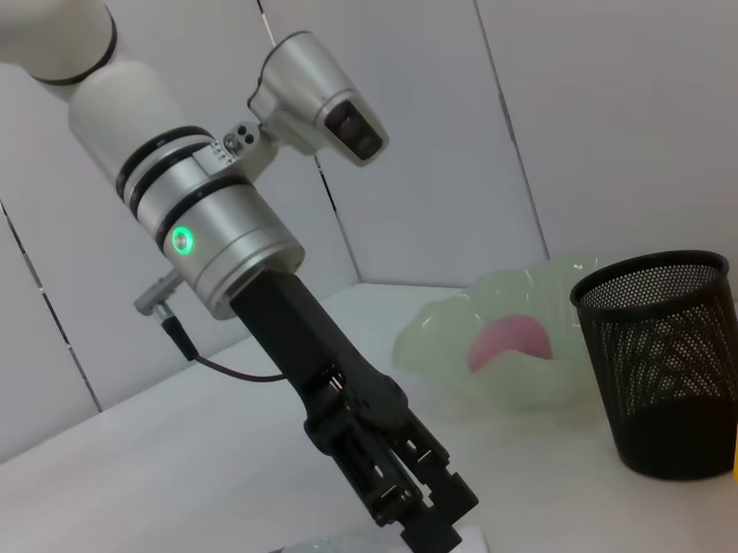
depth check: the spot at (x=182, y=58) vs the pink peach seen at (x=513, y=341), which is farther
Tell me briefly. The spot at (x=182, y=58) is further away.
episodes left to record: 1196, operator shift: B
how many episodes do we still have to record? There are 1196 episodes left to record.
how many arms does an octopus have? An octopus has eight arms.
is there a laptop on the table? No, none in view.
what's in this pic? A white and silver robot arm with a black gripper reaches over a white table that holds a pale green bowl with something pink in it and a black mesh bin.
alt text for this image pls Robot arm with a black gripper above a white table, near a translucent green bowl and a black mesh bin.
